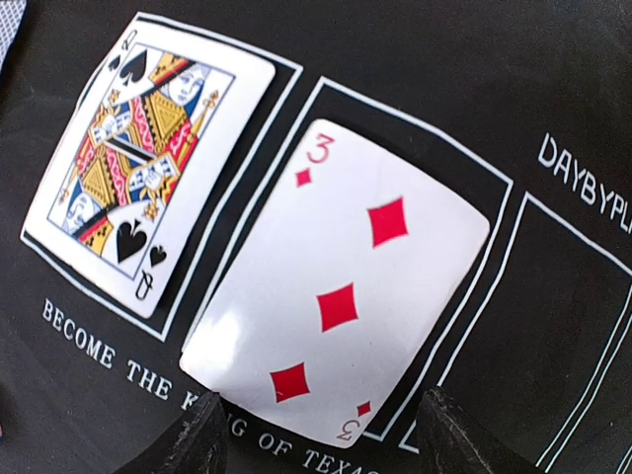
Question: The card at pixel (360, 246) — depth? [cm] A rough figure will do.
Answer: 9

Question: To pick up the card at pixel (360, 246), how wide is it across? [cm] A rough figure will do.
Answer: 6

